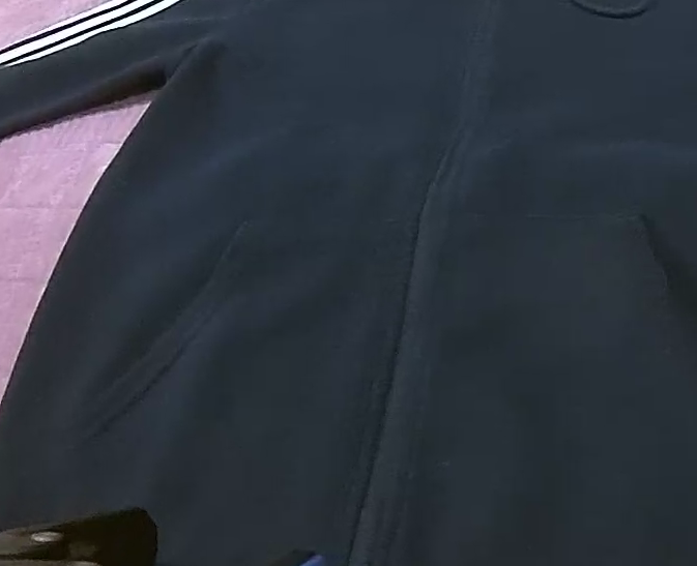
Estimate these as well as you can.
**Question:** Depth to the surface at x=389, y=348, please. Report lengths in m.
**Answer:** 0.372

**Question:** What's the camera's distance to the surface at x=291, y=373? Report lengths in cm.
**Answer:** 38.1

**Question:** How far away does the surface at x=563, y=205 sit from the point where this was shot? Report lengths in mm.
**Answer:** 396

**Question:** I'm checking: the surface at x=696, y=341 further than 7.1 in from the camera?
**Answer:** yes

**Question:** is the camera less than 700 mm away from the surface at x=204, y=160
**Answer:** yes

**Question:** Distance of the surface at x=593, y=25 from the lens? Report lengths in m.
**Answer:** 0.495

